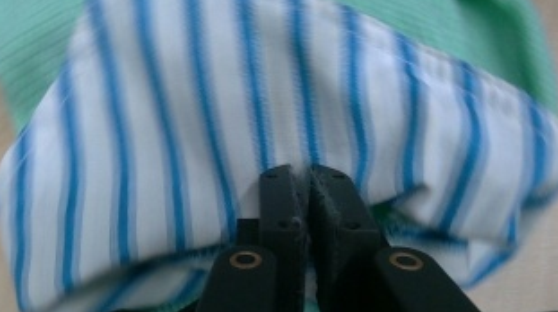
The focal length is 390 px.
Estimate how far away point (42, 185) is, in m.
0.095
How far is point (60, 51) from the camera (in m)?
0.115
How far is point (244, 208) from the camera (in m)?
0.093
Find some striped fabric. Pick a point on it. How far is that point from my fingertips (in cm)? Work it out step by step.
Where the fingertips would meet: at (300, 199), depth ≈ 11.4 cm
Striped fabric: at (232, 79), depth ≈ 8.7 cm
Ahead = object depth − fingertip depth = 8.7 − 11.4 = -2.7 cm
Right of the fingertips ≈ -1.7 cm
Down from the fingertips ≈ -2.8 cm
Distance = √(ahead² + right² + down²) = √((-2.7)² + (-1.7)² + (-2.8)²) = 4.2 cm
